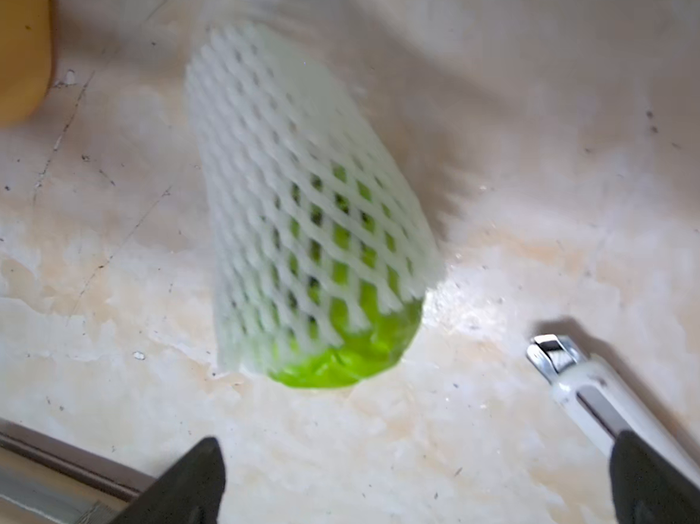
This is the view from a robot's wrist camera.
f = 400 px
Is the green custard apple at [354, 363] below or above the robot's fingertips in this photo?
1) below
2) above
2) above
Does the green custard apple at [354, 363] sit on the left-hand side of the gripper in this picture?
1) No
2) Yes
2) Yes
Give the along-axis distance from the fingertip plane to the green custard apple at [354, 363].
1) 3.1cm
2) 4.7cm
1) 3.1cm
